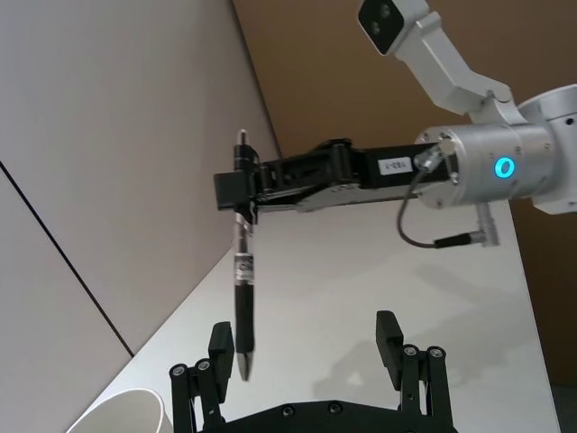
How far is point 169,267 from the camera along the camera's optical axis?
546mm

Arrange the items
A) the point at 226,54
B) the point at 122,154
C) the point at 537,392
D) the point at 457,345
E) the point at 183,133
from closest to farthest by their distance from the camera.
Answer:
the point at 537,392 < the point at 457,345 < the point at 122,154 < the point at 183,133 < the point at 226,54

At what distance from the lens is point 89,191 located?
1.432ft

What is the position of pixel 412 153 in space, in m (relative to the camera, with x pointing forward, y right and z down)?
(0.200, 0.070, -0.036)

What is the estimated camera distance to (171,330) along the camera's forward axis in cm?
51.0

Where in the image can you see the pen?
[244,289]

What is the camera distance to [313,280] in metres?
0.509

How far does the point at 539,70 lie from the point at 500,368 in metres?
0.462

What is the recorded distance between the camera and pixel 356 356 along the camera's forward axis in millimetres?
370

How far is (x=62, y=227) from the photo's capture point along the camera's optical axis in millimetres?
406

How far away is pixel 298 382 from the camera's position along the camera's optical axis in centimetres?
37.3

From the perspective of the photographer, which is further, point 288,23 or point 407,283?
point 288,23

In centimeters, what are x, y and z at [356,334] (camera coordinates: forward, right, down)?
(39.7, 7.7, 13.0)

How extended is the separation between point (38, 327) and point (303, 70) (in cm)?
58.1

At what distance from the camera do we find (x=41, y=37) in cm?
39.3

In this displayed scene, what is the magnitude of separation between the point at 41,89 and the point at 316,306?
41.0 centimetres

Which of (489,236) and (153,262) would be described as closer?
(489,236)

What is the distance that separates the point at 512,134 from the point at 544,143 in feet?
0.071
